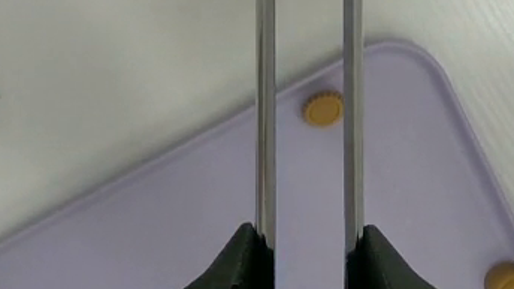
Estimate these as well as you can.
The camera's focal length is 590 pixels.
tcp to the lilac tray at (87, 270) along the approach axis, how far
3.8in
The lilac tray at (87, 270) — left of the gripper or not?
Yes
